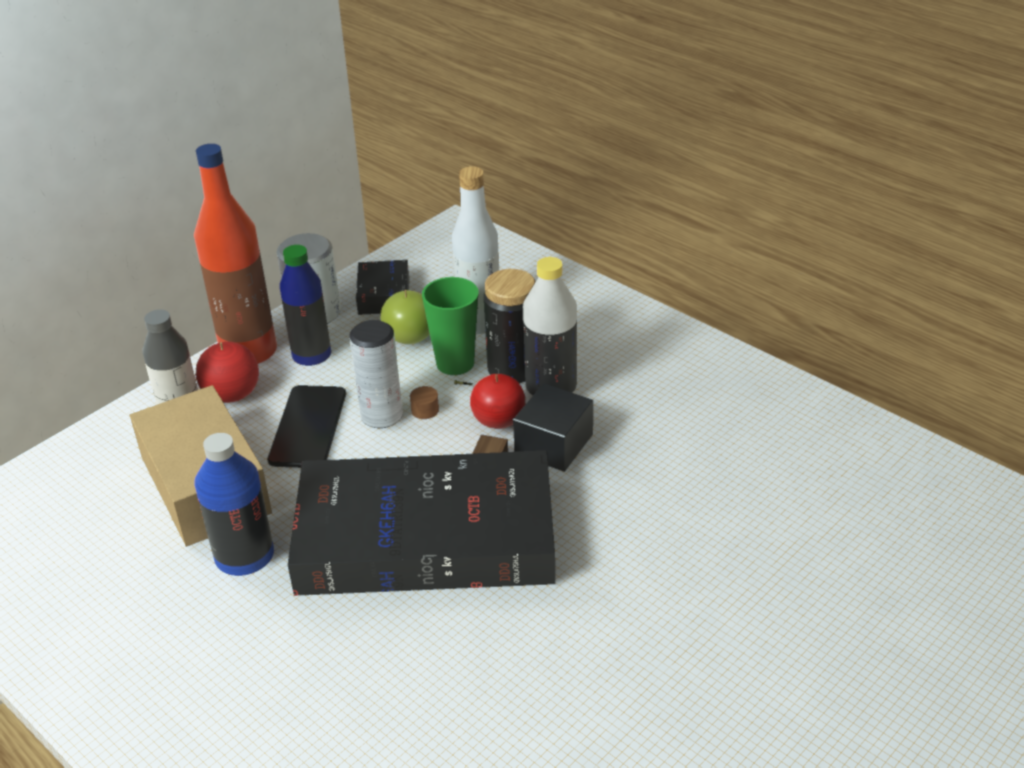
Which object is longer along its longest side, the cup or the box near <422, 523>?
the box
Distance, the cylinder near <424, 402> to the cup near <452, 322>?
0.11 metres
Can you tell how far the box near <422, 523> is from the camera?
1.39 metres
